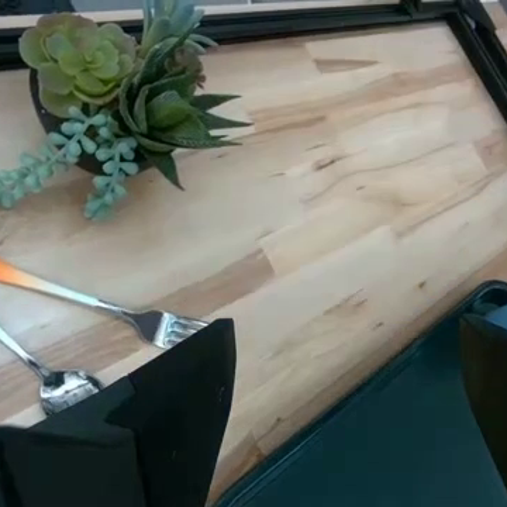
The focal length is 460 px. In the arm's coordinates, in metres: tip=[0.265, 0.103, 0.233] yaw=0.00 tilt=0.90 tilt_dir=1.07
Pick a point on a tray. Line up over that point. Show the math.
Tray: pixel (414, 421)
Where the gripper would land: (129, 412)
Error right in the image ≈ 0.246 m
Error up in the image ≈ 0.002 m
Image right, in the arm's axes = (cos(yaw), sin(yaw)) = (cos(0.00), sin(0.00)) = (1.000, 0.000)
Image up, in the arm's axes = (-sin(yaw), cos(yaw)) = (0.000, 1.000)
Move = error right × image right + error up × image up = 0.246 × (1.000, 0.000) + 0.002 × (0.000, 1.000) = (0.246, 0.002) m
Target = tip + move = (0.265, 0.103) + (0.246, 0.002) = (0.511, 0.105) m
Length of the move = √(0.246² + 0.002²) = 0.246 m
Lined up to begin with (within 0.02 m)? 0.246 ≥ 0.02, so no
